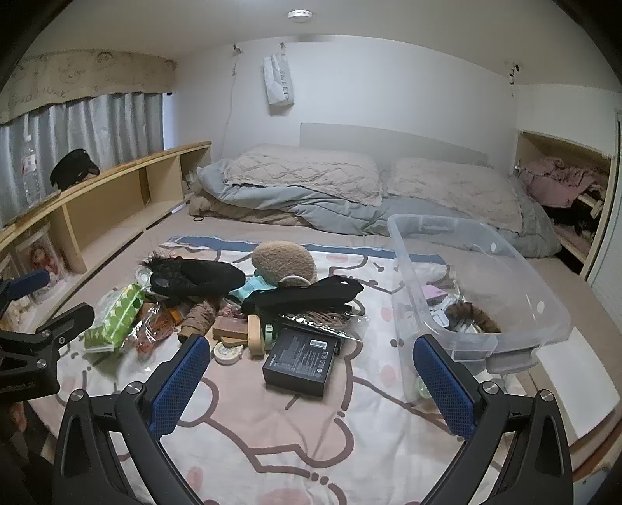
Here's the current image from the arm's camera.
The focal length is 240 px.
Q: Checking: how far is the spot at pixel <317, 283> from my camera right now?
[1] 33 in [2] 20 in
A: [2] 20 in
Q: Report the depth value at the spot at pixel <164, 148>.
[1] 17 in [2] 80 in [3] 28 in [4] 48 in
A: [4] 48 in
Q: Please report the distance between the lens and the spot at pixel <156, 124>.
[1] 21 in [2] 41 in
A: [2] 41 in
Q: distance the spot at pixel <164, 148> and the spot at pixel <449, 140>
[1] 37 in [2] 70 in
A: [2] 70 in
Q: Let me know the depth of the spot at pixel <295, 372>.
[1] 22 in [2] 13 in
A: [2] 13 in
